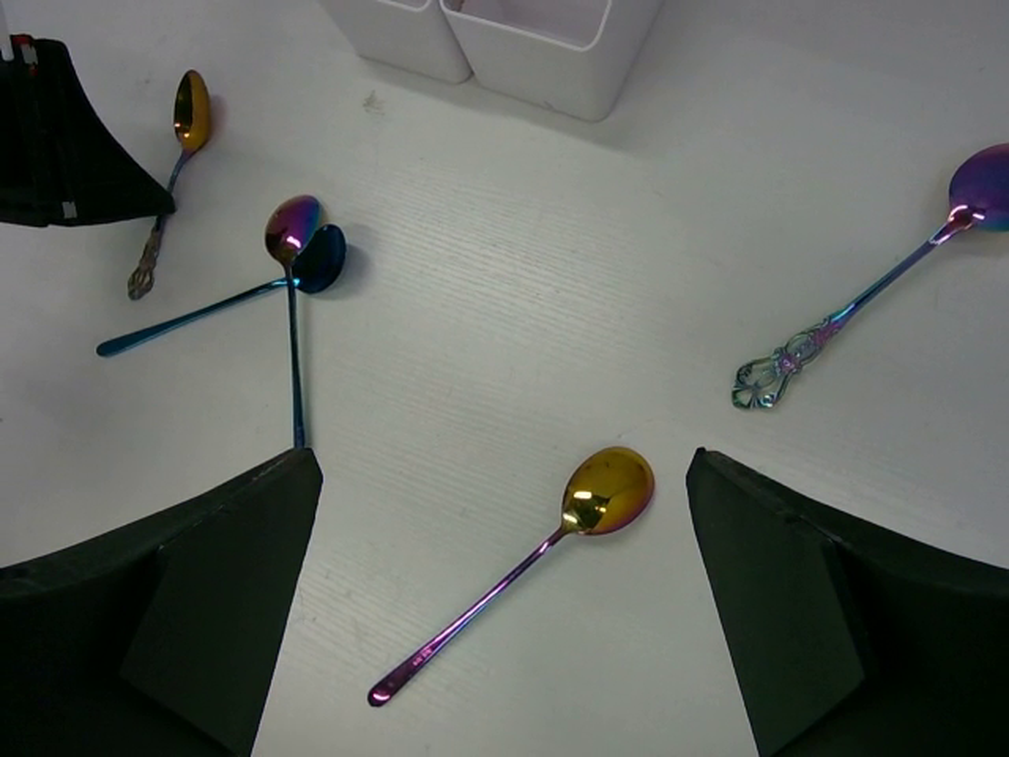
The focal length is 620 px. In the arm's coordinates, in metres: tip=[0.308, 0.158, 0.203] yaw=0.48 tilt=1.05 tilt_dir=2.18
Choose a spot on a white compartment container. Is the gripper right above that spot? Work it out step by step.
White compartment container: pixel (562, 55)
Where the gripper would land: (584, 476)
Gap right in the picture ≈ 0.000 m
Gap up in the picture ≈ 0.212 m
Picture right, in the arm's axes = (cos(yaw), sin(yaw)) = (cos(0.48), sin(0.48)) = (0.887, 0.462)
Picture up, in the arm's axes = (-sin(yaw), cos(yaw)) = (-0.462, 0.887)
Move = gap right * picture right + gap up * picture up = 0.000 * (0.887, 0.462) + 0.212 * (-0.462, 0.887) = (-0.098, 0.188) m
Goal = tip + move = (0.308, 0.158) + (-0.098, 0.188) = (0.210, 0.346) m
Length of the move = sqrt((-0.098)^2 + 0.188^2) = 0.212 m
Lined up (within 0.02 m)? 0.212 >= 0.02, so no
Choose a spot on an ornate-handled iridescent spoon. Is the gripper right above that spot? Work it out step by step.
Ornate-handled iridescent spoon: pixel (979, 188)
Where the gripper would land: (584, 476)
Gap right in the picture ≈ 0.198 m
Gap up in the picture ≈ 0.137 m
Picture right, in the arm's axes = (cos(yaw), sin(yaw)) = (cos(0.48), sin(0.48)) = (0.887, 0.462)
Picture up, in the arm's axes = (-sin(yaw), cos(yaw)) = (-0.462, 0.887)
Move = gap right * picture right + gap up * picture up = 0.198 * (0.887, 0.462) + 0.137 * (-0.462, 0.887) = (0.112, 0.213) m
Goal = tip + move = (0.308, 0.158) + (0.112, 0.213) = (0.420, 0.371) m
Length of the move = sqrt(0.112^2 + 0.213^2) = 0.241 m
Lined up (within 0.02 m)? 0.241 >= 0.02, so no
